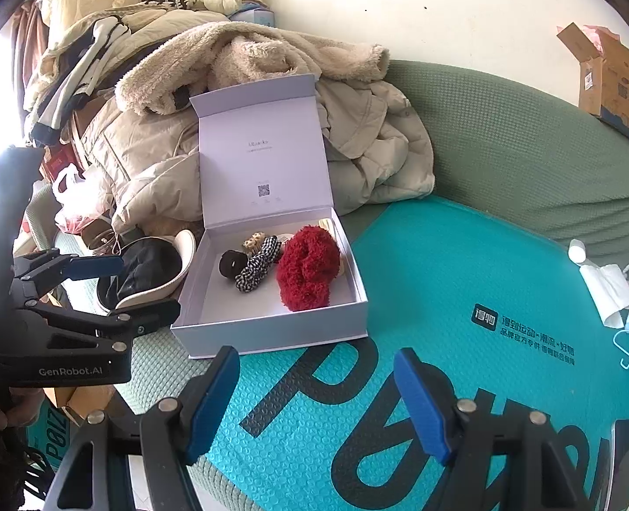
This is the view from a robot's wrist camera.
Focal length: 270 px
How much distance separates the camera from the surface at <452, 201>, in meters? Roughly 0.564 meters from the viewpoint.
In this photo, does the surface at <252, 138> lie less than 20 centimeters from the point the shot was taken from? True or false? False.
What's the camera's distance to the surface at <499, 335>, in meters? It's roughly 0.282 meters from the lens.
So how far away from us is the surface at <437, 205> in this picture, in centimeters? Somewhere near 54.9 centimeters.
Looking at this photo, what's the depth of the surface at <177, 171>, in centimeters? That's 40.4 centimeters.
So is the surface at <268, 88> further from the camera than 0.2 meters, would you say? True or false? True.
